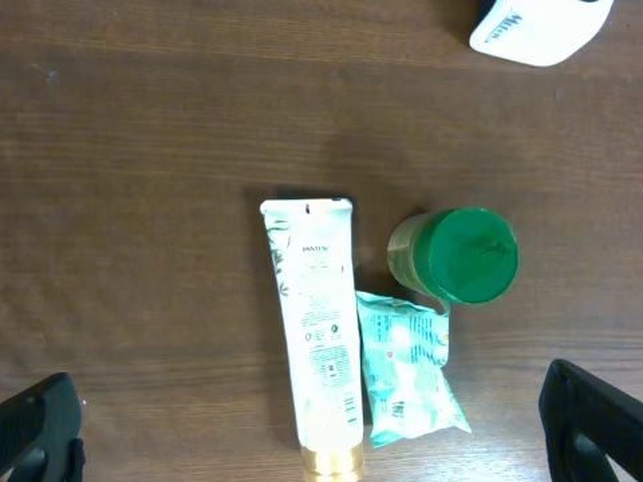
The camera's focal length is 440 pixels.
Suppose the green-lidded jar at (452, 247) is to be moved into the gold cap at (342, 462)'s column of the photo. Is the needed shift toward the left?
yes
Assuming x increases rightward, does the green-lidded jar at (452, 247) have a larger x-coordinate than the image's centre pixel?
yes
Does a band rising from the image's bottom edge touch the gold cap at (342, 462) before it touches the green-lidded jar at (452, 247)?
yes
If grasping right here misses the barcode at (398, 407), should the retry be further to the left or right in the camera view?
right
